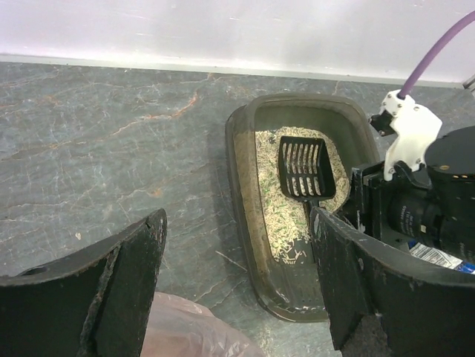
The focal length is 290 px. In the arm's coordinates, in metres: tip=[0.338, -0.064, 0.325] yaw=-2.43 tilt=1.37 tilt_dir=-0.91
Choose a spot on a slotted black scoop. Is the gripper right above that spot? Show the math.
Slotted black scoop: pixel (306, 174)
Going straight down, the gripper lands at: (196, 294)
Gap right in the image ~ 0.180 m
Gap up in the image ~ 0.201 m
Image right, in the arm's axes = (cos(yaw), sin(yaw)) = (cos(-2.43), sin(-2.43)) = (-0.757, -0.653)
Image up, in the arm's axes = (-sin(yaw), cos(yaw)) = (0.653, -0.757)
Move = gap right * image right + gap up * image up = 0.180 * (-0.757, -0.653) + 0.201 * (0.653, -0.757) = (-0.005, -0.270) m
New position = tip + move = (0.338, -0.064) + (-0.005, -0.270) = (0.333, -0.334) m
Length of the move = sqrt((-0.005)**2 + (-0.270)**2) = 0.270 m
Lined up (within 0.02 m)? 0.270 >= 0.02, so no
